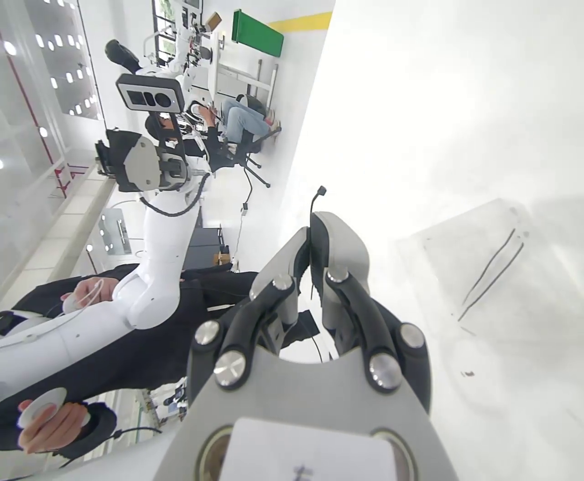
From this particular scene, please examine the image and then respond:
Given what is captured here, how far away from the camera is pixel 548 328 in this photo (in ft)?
0.484

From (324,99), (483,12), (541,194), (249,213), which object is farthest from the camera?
(249,213)

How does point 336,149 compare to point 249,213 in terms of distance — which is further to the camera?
point 249,213

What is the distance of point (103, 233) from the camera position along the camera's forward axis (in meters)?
5.238

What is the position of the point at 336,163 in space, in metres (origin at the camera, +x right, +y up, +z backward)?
(0.047, 0.107, -0.353)

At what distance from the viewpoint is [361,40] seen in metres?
0.303

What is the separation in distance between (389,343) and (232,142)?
2.347 m

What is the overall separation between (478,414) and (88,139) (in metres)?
7.890

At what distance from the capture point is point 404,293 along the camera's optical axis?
0.245 meters

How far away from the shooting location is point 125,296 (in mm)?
445

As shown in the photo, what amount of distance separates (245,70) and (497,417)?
409.2 centimetres

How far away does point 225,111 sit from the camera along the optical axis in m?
2.099

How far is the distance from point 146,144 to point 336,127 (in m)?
0.273

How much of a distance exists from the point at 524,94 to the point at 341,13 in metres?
0.330

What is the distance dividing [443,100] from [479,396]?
0.927 feet

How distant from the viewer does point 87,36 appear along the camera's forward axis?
427.1 cm

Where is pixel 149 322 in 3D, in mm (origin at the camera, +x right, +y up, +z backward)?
(-370, -227, -471)

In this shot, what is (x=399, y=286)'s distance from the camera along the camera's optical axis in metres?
0.250

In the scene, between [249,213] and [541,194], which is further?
[249,213]

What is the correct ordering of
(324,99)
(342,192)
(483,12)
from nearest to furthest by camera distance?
(483,12) → (342,192) → (324,99)

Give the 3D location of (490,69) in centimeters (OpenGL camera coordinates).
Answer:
(15.6, 13.4, -17.5)

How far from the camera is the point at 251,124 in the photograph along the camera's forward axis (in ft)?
6.807

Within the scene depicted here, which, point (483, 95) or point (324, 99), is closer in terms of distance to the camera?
point (483, 95)
